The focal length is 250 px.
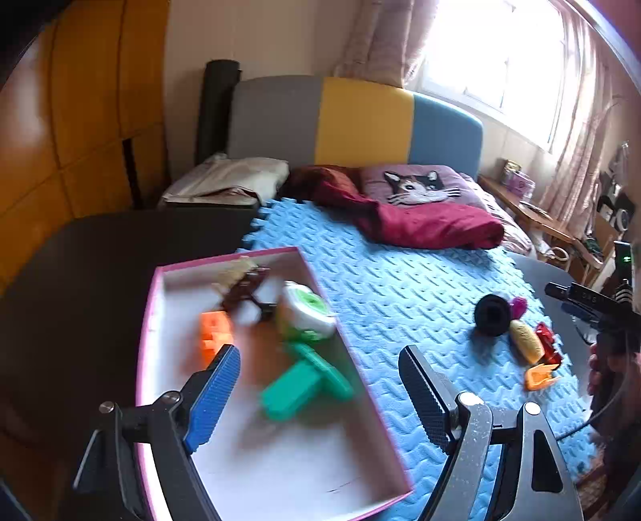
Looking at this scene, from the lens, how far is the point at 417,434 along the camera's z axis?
0.585ft

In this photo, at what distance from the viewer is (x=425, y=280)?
34.3cm

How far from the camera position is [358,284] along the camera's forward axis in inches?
12.63

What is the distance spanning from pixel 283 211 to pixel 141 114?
1084 mm

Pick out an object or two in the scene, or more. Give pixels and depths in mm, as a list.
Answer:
- pink-rimmed white box (158, 321): 232 mm
- orange block (214, 335): 196 mm
- blue foam mat (401, 289): 322 mm

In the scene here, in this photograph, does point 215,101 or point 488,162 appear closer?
point 215,101

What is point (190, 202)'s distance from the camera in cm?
53.8

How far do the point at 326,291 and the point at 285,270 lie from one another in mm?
59

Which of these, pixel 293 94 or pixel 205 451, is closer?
pixel 205 451

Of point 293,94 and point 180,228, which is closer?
point 180,228

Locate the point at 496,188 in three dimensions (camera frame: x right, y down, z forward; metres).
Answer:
(0.940, -0.478, 0.973)

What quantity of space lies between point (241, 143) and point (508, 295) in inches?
40.59

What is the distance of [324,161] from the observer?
0.903 meters

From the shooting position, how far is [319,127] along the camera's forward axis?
0.832m

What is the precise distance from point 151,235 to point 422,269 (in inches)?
19.39

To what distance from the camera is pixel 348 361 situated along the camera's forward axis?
20.6 centimetres

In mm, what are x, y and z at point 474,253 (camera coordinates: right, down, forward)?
(321, -54, 429)

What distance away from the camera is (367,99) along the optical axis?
2.524 ft
